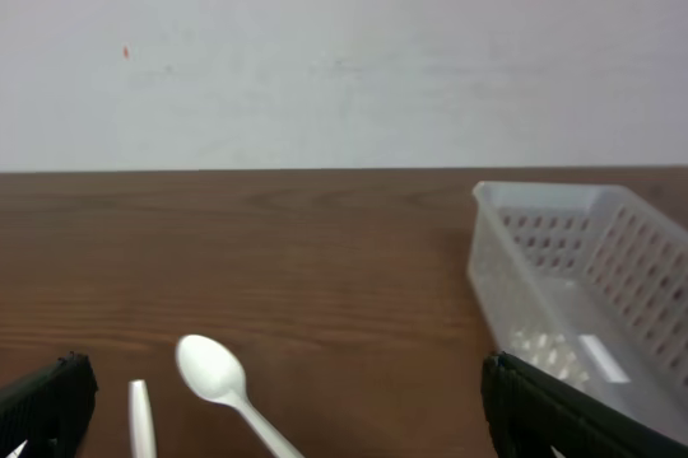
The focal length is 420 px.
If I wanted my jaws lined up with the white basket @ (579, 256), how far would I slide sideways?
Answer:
26.1 cm right.
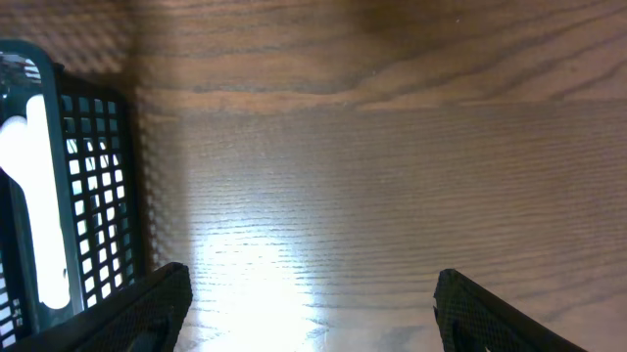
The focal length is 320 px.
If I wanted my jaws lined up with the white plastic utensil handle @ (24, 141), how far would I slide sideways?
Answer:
21.9 cm left.
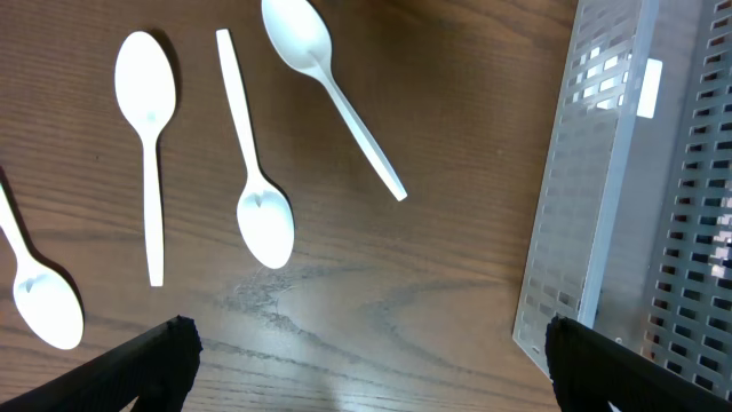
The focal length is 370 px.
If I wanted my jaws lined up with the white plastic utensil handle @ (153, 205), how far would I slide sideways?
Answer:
14.8 cm left.
